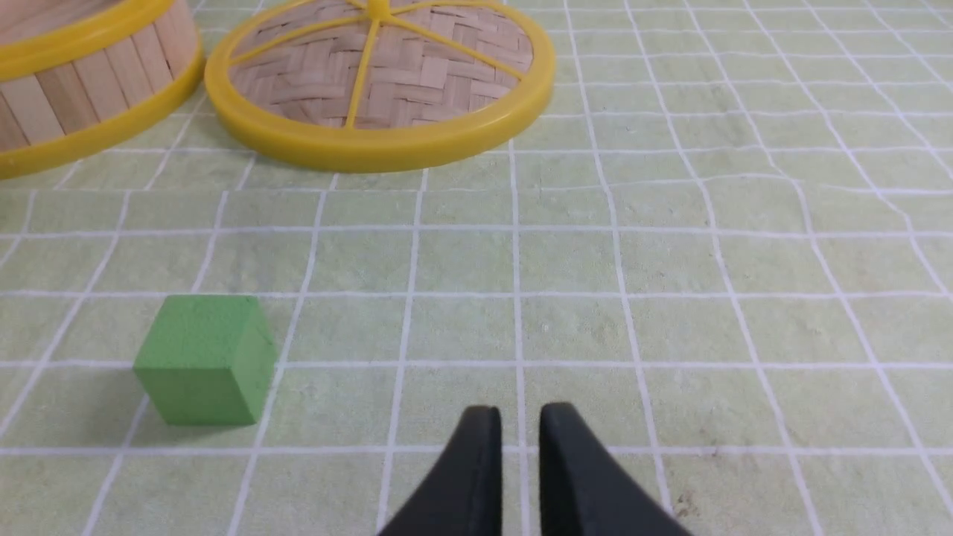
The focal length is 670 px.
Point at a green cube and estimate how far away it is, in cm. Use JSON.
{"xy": [203, 359], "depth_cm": 22.8}
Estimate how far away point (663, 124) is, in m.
0.400
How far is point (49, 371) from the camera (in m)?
0.267
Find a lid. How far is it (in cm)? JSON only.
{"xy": [380, 74], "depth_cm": 38.7}
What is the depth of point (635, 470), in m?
0.237
